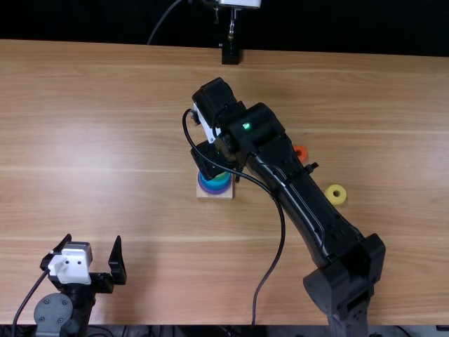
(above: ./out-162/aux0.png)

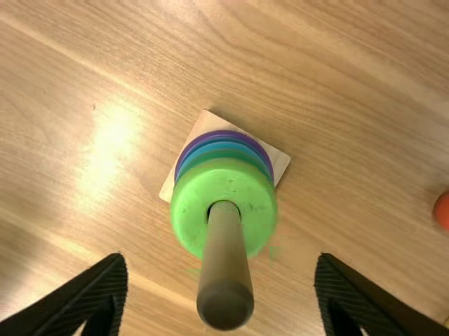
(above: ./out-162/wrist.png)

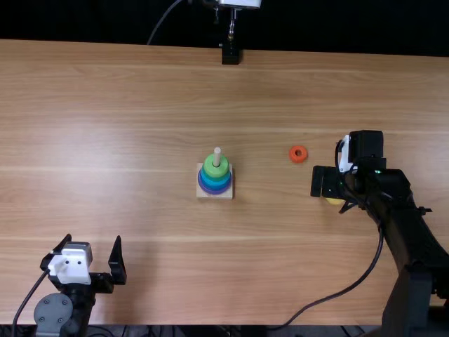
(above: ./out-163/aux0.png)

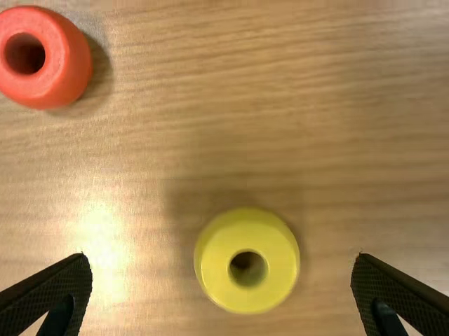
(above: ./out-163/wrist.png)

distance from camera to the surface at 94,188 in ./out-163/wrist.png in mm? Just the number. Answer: 136
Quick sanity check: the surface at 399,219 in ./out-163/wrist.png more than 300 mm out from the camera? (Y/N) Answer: N.
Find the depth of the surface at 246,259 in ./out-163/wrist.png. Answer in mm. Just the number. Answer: 132
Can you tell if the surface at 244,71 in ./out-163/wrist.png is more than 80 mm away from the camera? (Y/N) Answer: Y.
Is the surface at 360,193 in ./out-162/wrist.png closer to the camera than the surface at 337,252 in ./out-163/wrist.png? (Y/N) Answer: N.
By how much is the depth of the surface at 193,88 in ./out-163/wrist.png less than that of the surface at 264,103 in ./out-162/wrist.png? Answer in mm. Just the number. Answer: 105
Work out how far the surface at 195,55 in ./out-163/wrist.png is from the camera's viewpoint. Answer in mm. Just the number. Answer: 129
